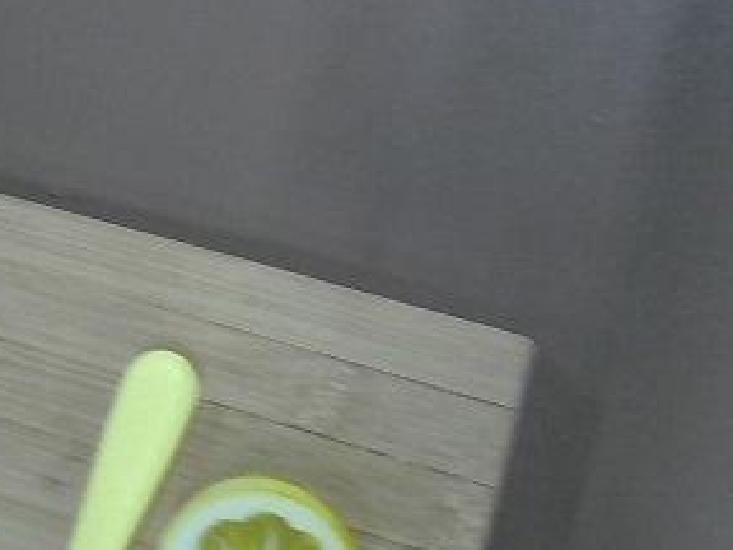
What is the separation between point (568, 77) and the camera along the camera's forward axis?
1.145ft

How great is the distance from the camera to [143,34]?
372 mm

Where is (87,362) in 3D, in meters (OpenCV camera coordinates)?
(-0.082, 0.026, 0.348)

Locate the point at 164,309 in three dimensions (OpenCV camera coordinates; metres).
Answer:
(-0.059, 0.010, 0.346)

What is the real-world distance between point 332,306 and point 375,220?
1.30 inches

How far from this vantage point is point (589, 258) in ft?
1.13

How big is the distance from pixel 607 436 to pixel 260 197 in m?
0.13

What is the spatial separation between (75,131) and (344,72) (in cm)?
8.8

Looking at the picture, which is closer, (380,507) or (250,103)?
(380,507)

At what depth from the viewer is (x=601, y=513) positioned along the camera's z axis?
0.34 m

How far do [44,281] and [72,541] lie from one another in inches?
3.01

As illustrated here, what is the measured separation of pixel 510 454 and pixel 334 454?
5.2 cm

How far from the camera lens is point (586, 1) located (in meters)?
0.35

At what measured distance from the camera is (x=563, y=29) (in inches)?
13.79

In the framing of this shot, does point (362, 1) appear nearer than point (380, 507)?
No

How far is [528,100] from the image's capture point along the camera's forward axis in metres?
0.35

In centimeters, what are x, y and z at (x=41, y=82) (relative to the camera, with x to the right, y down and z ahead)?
(-10.4, -6.2, 37.7)

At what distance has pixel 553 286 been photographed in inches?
13.57

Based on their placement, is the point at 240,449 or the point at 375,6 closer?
the point at 240,449

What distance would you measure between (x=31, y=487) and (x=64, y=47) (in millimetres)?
139

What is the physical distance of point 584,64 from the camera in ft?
1.14
